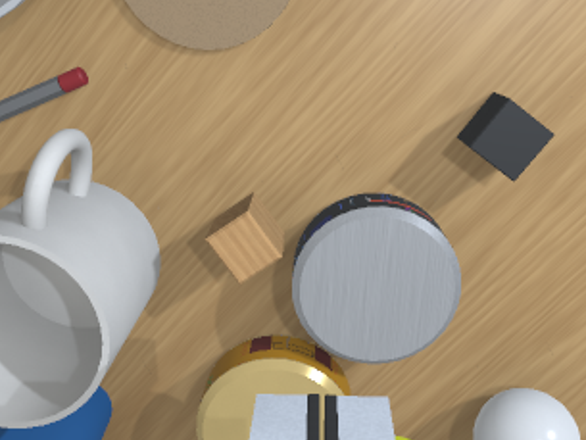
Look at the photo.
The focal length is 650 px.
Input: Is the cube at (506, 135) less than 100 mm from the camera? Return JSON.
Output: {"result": false}
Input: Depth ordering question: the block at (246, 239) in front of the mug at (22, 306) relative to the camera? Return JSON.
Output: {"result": true}
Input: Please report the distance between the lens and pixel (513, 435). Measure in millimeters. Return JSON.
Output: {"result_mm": 328}
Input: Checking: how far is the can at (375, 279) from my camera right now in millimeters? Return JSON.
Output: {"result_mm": 317}
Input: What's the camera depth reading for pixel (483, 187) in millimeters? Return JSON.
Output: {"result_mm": 337}
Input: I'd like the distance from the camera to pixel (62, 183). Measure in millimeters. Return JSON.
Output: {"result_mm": 334}
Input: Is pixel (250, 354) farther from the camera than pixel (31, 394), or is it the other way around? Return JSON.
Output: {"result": "pixel (250, 354)"}
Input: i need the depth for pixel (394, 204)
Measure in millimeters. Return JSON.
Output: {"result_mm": 316}
